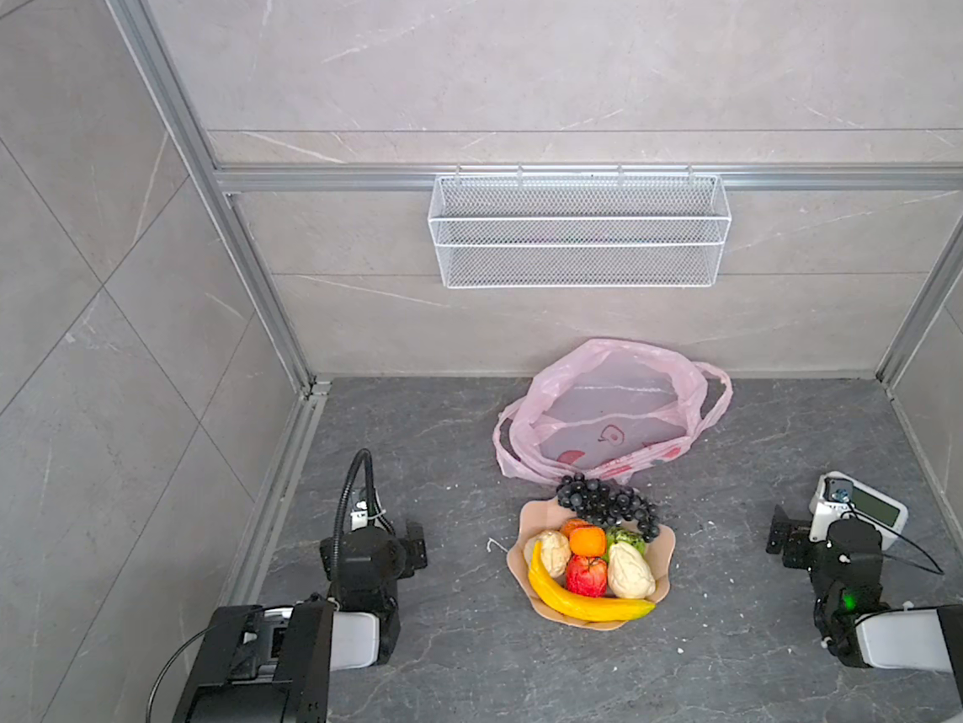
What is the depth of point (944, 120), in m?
0.89
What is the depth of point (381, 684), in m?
0.86
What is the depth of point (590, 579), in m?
0.88
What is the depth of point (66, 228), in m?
0.69
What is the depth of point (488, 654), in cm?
88.4
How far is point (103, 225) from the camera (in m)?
0.74
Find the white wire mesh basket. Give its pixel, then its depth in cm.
(493, 239), 90.1 cm
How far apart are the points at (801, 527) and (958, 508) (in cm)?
44.1
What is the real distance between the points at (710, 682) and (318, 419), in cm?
83.6
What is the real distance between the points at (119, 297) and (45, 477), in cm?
23.3
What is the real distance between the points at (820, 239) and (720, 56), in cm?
35.9
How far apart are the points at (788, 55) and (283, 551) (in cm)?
103.8
